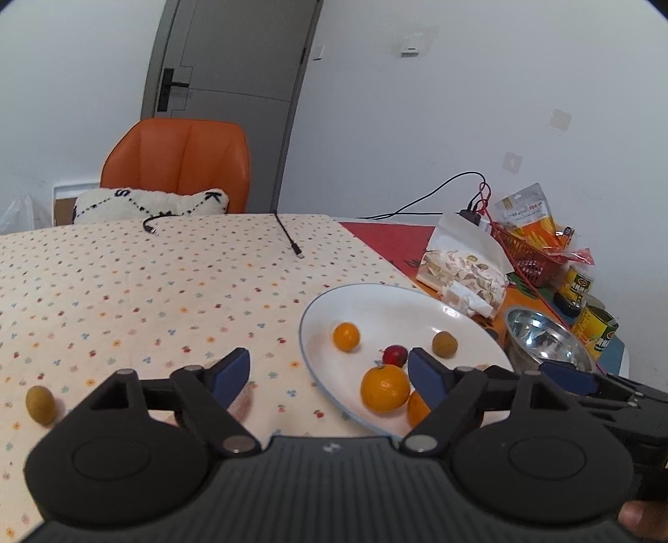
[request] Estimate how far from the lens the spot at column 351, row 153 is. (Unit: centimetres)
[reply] 130.1 cm.
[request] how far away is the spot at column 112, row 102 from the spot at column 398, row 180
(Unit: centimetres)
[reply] 144.9 cm.
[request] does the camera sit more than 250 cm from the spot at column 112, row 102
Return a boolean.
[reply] False
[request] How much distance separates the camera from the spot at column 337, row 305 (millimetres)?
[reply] 308 mm.
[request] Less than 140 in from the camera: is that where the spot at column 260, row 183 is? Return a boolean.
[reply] True
